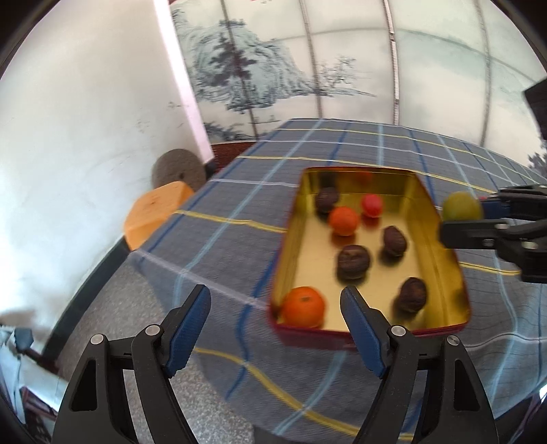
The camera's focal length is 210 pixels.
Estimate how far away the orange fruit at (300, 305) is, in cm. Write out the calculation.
True size ~ 3.8 cm
Endpoints: (281, 304), (325, 308)
Size in the image = sqrt((325 - 281)**2 + (308 - 304)**2) = 44 px
Depth = focal length * true size / size in the image = 210 * 3.8 / 44 = 18.1 cm
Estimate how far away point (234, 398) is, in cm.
20.3
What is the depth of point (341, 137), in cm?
50.4
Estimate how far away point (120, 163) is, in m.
1.097
